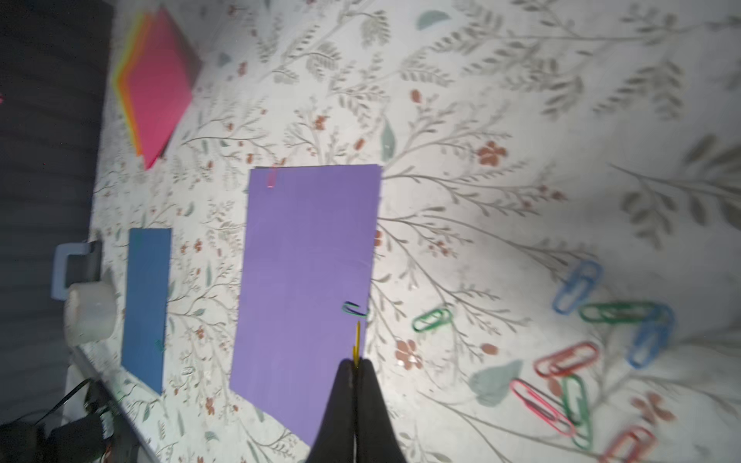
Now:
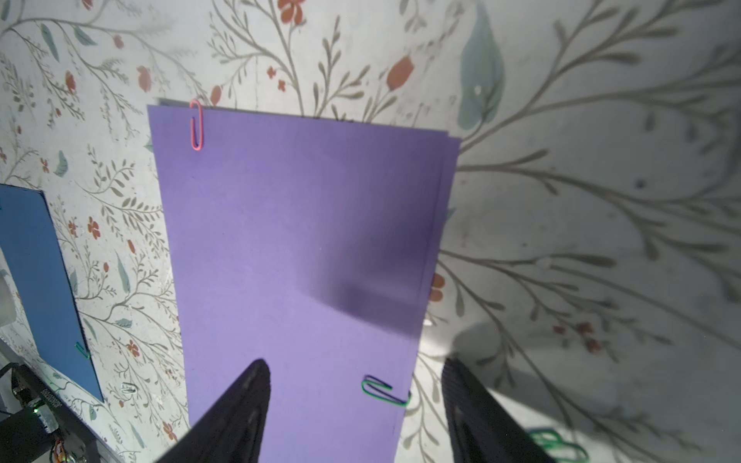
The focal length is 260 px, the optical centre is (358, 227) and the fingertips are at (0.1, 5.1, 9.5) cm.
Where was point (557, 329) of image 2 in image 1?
[430, 247]
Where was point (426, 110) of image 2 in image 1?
[369, 156]
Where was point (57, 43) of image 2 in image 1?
[209, 147]
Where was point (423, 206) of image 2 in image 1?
[370, 197]
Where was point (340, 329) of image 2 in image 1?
[332, 274]
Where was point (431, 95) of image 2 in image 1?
[371, 150]
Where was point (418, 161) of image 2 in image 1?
[367, 177]
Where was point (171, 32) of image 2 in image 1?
[267, 137]
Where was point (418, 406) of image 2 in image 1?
[374, 318]
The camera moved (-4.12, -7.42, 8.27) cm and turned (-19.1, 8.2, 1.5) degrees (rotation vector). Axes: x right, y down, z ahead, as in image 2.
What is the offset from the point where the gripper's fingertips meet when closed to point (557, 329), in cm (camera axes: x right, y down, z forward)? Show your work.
Same point in image 1: (430, 247)
Lens distortion: small
Without the rotation = (430, 247) rotated by (19.1, -8.2, -1.5) degrees = (392, 158)
Disparity in y = 158 − 329 = -171 px
Pixels from centre = 158 − 227 = -69 px
Depth = (focal length × move down − pixels from centre × move ahead) / disparity = (260 × (-7.42) − (-69) × 8.27) / (-171) = (-1929.2 − (-570.63)) / (-171) = -1358.57 / (-171) = 7.9 cm
Right of the camera ≈ 6.1 cm
Down from the camera ≈ 2.9 cm
Offset = (right, down, depth) − fingertips = (6.1, 2.9, 7.9) − (0.1, 5.1, 9.5) = (6.0, -2.2, -1.6) cm
Would the fingertips close on that exact spot? no
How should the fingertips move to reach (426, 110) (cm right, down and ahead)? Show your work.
Same point in image 1: (369, 156)
Lens distortion: small
Without the rotation = (369, 156) rotated by (19.1, -8.2, -1.5) degrees = (327, 49)
Disparity in x = 327 − 426 = -99 px
Pixels from centre = 327 − 358 = -31 px
Depth = (focal length × move right − pixels from centre × move ahead) / disparity = (260 × (-4.12) − (-31) × 8.27) / (-99) = (-1071.2 − (-256.37)) / (-99) = -814.83 / (-99) = 8.2 cm
Right of the camera ≈ 2.1 cm
Down from the camera ≈ -3.4 cm
Offset = (right, down, depth) − fingertips = (2.1, -3.4, 8.2) − (0.1, 5.1, 9.5) = (2.0, -8.5, -1.3) cm
Would the fingertips close on that exact spot? no
